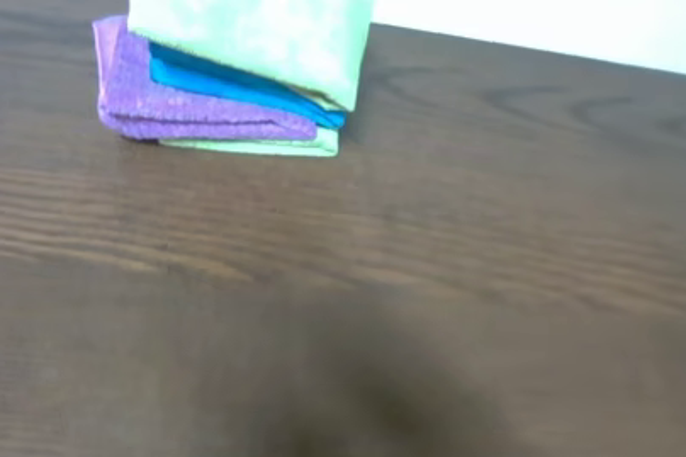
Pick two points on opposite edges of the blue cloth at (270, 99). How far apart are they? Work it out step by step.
Real span ≈ 13.9 cm
Endpoints: (152, 61), (344, 123)
Apparent span = √((344 - 152)² + (123 - 61)²) = 202 px
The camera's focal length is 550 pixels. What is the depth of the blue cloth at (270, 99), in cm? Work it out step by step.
Distance = focal length × real span / apparent span = 550 × 13.9 / 202 = 37.8 cm
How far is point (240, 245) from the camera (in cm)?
39.0
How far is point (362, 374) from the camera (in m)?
0.35
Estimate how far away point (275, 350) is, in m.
0.35
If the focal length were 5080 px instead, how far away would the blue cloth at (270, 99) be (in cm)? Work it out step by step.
Distance = focal length × real span / apparent span = 5080 × 13.9 / 202 = 349.6 cm
